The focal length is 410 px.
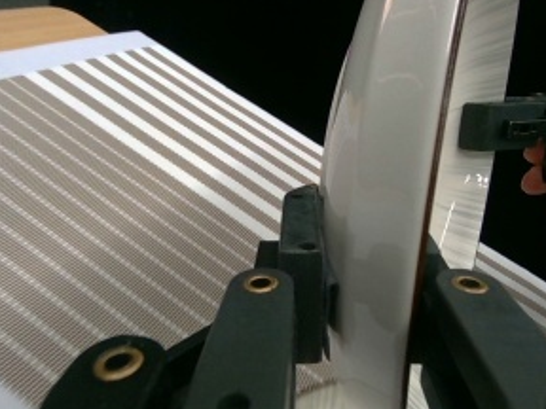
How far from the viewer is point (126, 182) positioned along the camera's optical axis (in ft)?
0.911

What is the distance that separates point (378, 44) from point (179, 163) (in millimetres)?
254

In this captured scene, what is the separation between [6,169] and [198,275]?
0.132 meters

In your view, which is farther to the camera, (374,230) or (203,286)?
(203,286)

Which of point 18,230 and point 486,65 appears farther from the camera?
point 18,230

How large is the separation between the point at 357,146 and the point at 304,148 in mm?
311

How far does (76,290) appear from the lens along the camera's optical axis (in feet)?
0.703

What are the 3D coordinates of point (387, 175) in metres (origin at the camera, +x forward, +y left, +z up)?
(0.070, -0.020, 0.005)

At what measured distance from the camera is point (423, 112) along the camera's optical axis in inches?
2.65

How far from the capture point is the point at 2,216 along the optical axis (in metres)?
0.231

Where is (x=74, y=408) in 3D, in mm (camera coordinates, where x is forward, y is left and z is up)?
(52, 24, -25)

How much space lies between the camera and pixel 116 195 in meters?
0.267

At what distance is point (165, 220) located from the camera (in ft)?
0.872

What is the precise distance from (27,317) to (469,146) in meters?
0.226

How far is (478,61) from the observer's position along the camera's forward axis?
0.629 feet

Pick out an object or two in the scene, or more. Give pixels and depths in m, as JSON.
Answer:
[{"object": "plate", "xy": [372, 144], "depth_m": 0.071}]

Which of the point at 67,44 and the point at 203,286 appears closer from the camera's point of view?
the point at 203,286

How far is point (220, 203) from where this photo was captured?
0.293 metres
